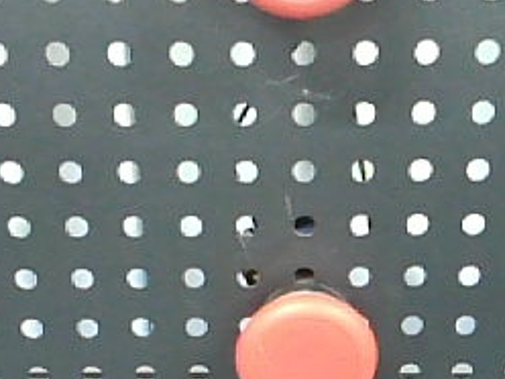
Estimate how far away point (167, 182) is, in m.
0.273
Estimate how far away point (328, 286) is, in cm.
28.7
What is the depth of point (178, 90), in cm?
26.1
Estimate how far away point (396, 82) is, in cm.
26.1
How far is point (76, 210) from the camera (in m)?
0.275
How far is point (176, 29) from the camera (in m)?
0.255
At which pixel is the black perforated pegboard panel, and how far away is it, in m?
(90, 371), 0.298 m
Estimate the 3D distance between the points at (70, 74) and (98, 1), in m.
0.020
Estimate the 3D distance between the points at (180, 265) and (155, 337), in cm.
2.5
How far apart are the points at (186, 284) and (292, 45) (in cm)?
7.3
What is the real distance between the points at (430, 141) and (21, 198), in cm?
11.2
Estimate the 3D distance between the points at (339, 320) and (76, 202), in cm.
7.9
